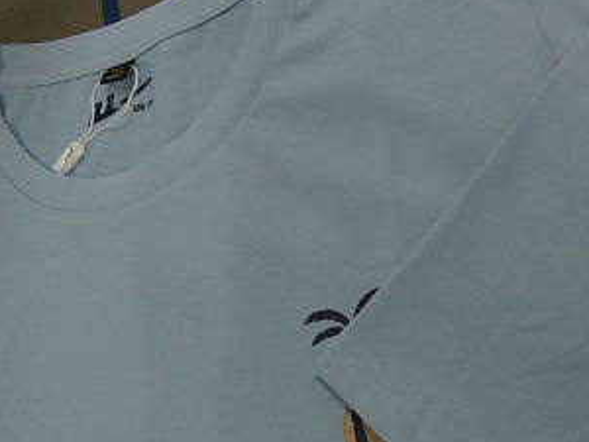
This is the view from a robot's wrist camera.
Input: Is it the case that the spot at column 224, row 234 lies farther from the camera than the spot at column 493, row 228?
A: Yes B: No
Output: A
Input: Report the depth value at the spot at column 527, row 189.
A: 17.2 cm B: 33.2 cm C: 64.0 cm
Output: B
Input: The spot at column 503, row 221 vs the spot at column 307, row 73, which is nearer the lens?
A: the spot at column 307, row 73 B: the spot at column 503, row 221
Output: B
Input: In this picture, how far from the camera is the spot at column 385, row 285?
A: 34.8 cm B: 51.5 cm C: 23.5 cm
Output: A
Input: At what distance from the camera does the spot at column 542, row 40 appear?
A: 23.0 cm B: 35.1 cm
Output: B
